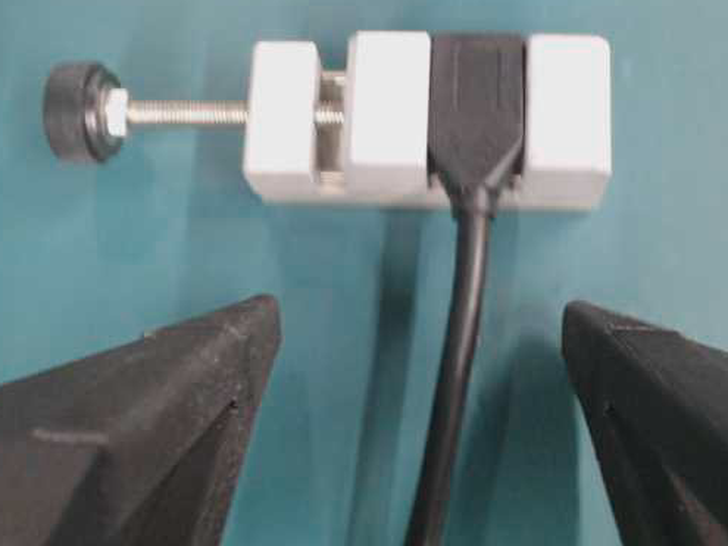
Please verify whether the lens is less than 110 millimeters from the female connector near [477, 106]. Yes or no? No
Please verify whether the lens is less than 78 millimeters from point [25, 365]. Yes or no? No
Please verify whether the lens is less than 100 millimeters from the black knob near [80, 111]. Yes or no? No
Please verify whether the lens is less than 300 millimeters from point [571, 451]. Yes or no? Yes
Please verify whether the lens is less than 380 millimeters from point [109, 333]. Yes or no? Yes
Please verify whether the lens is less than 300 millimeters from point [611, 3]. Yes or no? Yes
